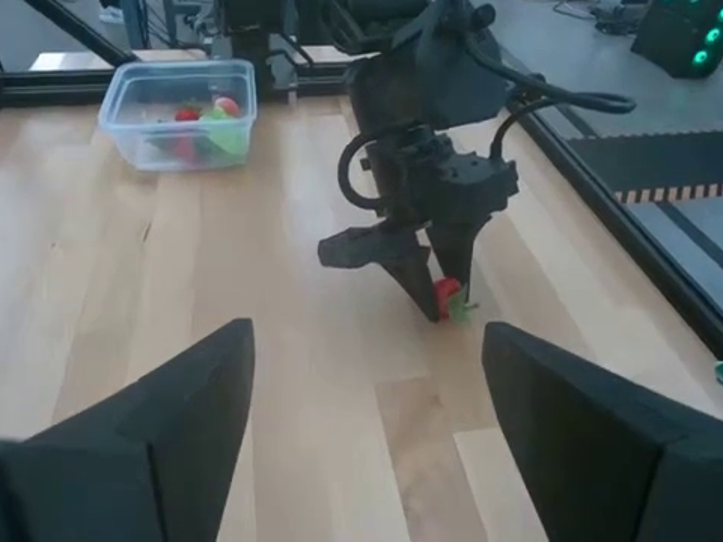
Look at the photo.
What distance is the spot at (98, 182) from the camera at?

~21.2 inches

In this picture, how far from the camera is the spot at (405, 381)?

~15.3 inches

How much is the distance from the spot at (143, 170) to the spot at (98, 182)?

~2.0 inches

